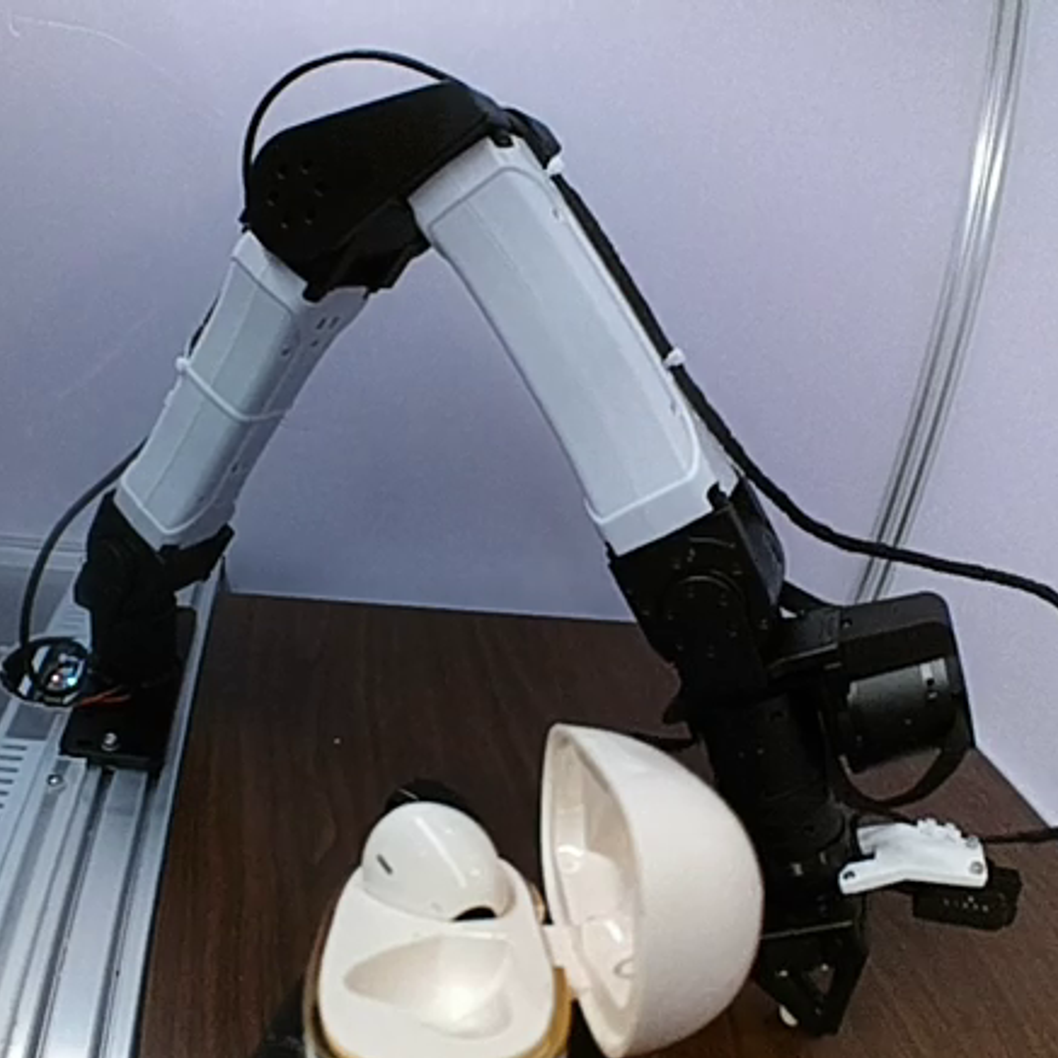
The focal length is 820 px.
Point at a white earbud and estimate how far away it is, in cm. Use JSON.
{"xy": [432, 865], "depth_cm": 8.2}
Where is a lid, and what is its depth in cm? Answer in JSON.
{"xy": [652, 877], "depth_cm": 6.9}
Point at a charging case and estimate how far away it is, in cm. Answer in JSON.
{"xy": [437, 1018], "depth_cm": 6.7}
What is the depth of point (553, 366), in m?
0.324
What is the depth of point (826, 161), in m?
0.655
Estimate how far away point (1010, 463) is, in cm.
66.7
